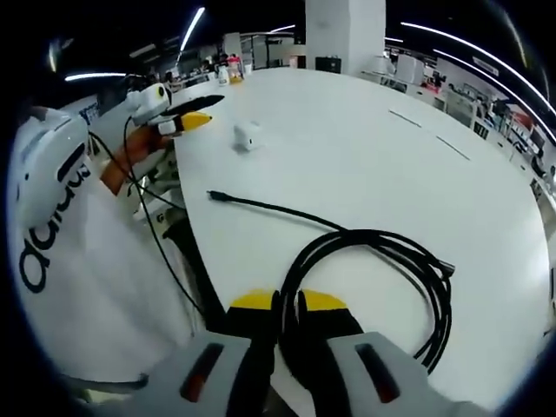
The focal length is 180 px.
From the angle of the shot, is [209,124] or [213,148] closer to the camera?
[213,148]

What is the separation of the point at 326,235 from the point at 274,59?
22.283ft

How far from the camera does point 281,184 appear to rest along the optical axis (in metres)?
0.22

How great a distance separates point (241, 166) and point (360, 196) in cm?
16.7

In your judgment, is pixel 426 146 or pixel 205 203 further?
pixel 426 146

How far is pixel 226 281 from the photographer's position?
143 mm

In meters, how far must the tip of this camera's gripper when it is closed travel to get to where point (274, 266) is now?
0.03

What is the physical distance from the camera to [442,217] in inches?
6.92

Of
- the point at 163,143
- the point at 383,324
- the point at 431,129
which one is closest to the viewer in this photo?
the point at 383,324

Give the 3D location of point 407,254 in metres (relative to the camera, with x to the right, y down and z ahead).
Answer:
(0.114, 0.041, 0.143)

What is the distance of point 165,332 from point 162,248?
19.8 centimetres

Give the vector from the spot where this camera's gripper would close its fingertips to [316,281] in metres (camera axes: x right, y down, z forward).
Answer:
(0.013, 0.002, 0.014)

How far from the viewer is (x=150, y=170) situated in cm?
97.4

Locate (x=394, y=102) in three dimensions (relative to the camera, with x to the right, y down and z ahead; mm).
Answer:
(427, -433, 543)

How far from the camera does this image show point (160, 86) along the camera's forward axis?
23.2cm

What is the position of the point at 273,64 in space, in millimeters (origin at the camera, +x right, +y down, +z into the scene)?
(-486, -4966, 4716)

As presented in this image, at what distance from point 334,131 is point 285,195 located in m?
0.20

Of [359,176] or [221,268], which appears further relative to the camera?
[359,176]

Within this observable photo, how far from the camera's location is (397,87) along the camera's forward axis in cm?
191.1

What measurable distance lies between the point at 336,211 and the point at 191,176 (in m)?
0.21

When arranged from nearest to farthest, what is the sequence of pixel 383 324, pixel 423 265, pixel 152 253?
pixel 383 324 → pixel 423 265 → pixel 152 253

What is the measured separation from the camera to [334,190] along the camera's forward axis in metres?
0.21

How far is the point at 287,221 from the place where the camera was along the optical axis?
0.604 ft

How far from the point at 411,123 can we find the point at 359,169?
0.35 meters

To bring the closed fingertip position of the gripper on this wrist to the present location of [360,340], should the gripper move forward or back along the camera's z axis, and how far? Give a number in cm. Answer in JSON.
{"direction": "back", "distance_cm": 7.4}

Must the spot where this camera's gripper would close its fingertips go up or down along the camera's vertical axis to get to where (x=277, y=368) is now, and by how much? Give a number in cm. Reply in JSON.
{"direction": "down", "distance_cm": 5.8}

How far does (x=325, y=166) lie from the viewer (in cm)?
24.3
